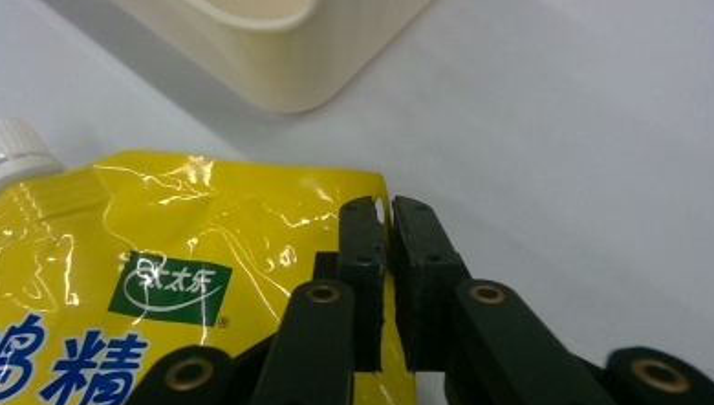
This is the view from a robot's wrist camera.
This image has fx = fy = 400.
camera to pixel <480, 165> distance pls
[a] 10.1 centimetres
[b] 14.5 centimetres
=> [b]
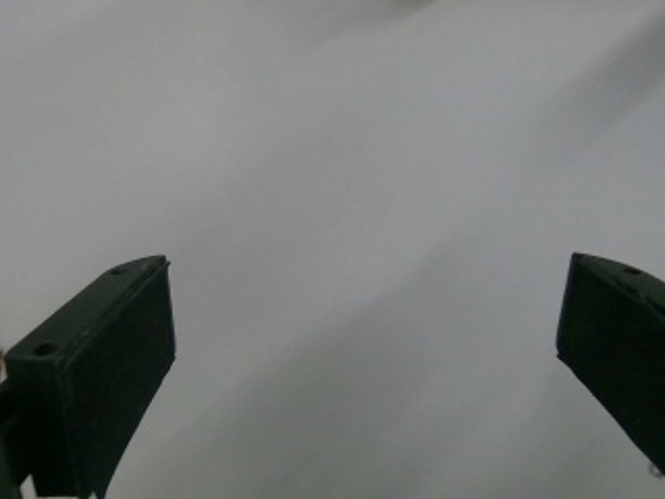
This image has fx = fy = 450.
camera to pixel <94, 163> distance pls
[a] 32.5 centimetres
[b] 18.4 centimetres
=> [b]
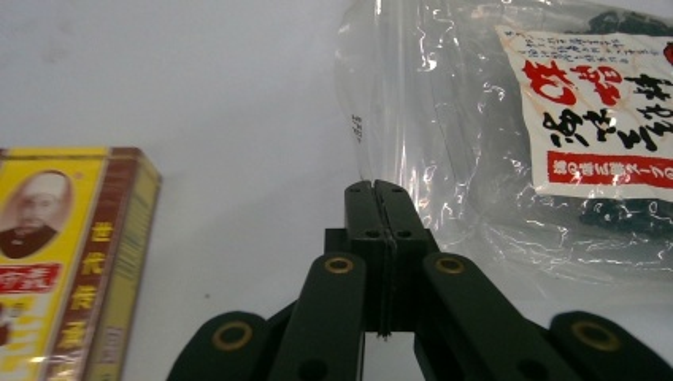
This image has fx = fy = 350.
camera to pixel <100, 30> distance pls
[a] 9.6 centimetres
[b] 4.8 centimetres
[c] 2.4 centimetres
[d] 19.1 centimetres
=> [d]
